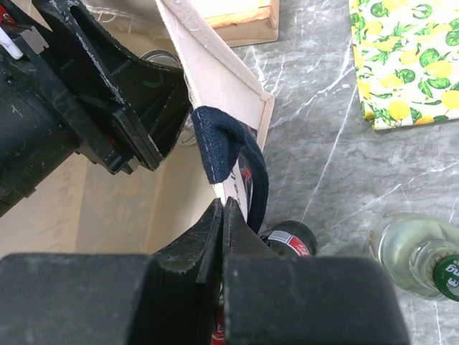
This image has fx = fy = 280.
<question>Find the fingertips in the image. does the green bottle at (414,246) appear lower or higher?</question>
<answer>lower</answer>
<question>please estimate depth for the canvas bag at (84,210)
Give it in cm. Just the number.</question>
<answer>29.1</answer>
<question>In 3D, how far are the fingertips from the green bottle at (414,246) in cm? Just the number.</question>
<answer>14.5</answer>
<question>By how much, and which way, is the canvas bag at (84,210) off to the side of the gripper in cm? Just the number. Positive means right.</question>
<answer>-15.1</answer>
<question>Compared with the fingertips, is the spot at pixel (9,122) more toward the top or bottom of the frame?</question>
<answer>top</answer>
